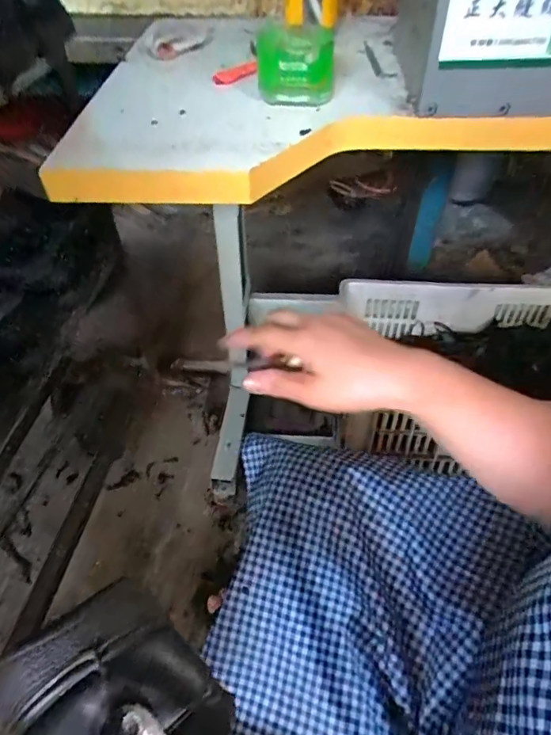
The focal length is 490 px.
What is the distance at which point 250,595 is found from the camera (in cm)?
49.4

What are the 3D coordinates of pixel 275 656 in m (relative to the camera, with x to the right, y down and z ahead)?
(0.000, 0.280, 0.473)

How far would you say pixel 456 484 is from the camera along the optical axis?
518 millimetres

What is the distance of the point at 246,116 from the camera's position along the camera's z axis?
59.6 centimetres

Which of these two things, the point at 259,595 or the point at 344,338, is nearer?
the point at 344,338

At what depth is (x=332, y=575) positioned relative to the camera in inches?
19.07

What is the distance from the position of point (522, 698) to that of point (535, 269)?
172.7cm

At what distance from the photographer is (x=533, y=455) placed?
1.277 feet

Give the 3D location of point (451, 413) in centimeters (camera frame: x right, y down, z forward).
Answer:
(13.6, 3.5, 37.6)

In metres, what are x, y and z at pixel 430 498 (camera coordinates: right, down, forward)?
(0.161, 0.136, 0.505)

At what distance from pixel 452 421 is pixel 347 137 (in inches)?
14.50

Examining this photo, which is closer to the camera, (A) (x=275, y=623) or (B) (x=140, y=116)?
(A) (x=275, y=623)

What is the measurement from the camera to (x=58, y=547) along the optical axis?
105.1 centimetres

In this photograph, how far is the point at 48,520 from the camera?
1.059 meters

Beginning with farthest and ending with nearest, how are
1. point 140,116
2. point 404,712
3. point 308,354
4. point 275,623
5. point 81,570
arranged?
point 81,570, point 140,116, point 275,623, point 404,712, point 308,354

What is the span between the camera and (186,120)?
0.596m

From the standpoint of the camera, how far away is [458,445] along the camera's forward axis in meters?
0.386

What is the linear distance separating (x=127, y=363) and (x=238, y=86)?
64.9cm

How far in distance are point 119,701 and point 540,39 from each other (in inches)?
25.54

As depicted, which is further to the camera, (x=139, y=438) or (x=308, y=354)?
(x=139, y=438)

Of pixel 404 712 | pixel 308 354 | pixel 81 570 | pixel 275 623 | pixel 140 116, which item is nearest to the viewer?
pixel 308 354

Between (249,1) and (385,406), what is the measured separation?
3.618ft

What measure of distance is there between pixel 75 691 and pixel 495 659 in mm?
327
